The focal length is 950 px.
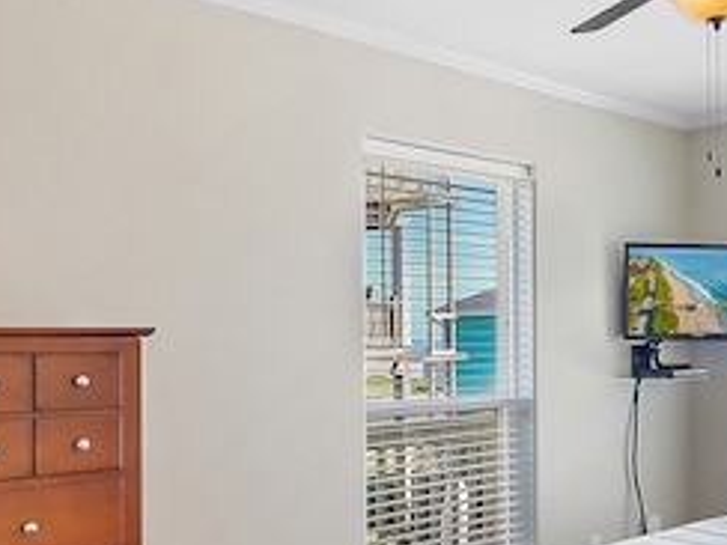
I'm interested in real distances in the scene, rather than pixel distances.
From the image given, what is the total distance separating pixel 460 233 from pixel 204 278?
127 centimetres

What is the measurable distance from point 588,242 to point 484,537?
1.46m

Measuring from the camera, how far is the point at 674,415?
4757mm

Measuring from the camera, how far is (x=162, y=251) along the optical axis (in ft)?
10.3

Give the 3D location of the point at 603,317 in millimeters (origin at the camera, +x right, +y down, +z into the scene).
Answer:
(1159, 216, 4470)

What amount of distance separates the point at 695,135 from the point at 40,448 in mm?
3779

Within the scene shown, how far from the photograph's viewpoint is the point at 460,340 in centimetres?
403

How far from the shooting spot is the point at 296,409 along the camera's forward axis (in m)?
3.40

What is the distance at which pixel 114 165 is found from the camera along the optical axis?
3076 millimetres

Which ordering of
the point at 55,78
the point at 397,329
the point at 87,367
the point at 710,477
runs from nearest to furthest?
the point at 87,367, the point at 55,78, the point at 397,329, the point at 710,477

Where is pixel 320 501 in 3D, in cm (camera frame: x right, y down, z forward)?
(-15, 84, 344)

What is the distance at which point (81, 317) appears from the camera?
2.96 metres

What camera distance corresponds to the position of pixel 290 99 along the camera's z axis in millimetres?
3485

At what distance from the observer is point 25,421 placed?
2360 millimetres

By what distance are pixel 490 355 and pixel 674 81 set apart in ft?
4.91

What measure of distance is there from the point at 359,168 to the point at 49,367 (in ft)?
5.16

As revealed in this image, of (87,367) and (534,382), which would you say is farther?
(534,382)

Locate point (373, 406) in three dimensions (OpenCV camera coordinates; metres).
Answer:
(0.05, 0.53, 3.72)

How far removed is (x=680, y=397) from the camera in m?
4.78

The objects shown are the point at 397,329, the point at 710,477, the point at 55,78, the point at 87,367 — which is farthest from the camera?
the point at 710,477

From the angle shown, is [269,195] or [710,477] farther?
[710,477]

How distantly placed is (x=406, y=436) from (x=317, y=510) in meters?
0.58

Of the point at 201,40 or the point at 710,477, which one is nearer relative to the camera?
the point at 201,40
